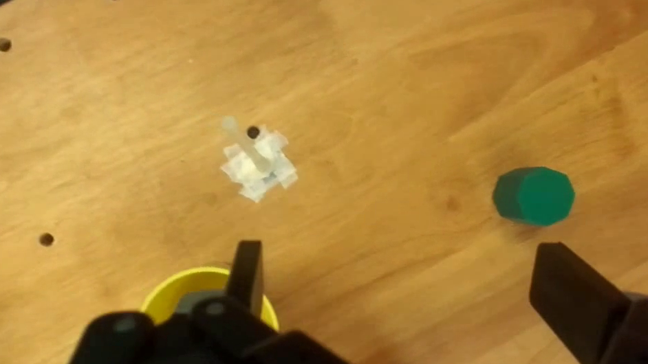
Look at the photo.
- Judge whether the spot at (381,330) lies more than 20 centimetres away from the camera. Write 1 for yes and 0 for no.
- 1
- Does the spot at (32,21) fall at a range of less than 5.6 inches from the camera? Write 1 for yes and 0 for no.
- 0
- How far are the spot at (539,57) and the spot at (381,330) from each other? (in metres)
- approx. 0.229 metres
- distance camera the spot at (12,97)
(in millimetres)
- approx. 333 millimetres
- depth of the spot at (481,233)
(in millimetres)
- approx. 372 millimetres
